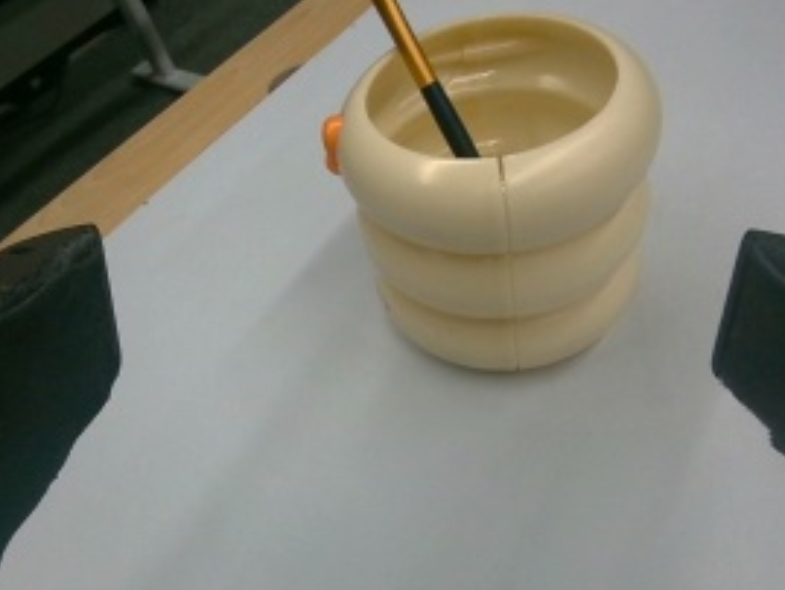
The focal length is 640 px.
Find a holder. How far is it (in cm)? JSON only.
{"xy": [509, 202], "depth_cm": 17.8}
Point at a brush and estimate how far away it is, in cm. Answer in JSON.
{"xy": [424, 71], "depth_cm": 21.8}
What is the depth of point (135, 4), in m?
1.588
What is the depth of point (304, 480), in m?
0.233
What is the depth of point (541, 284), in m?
0.198
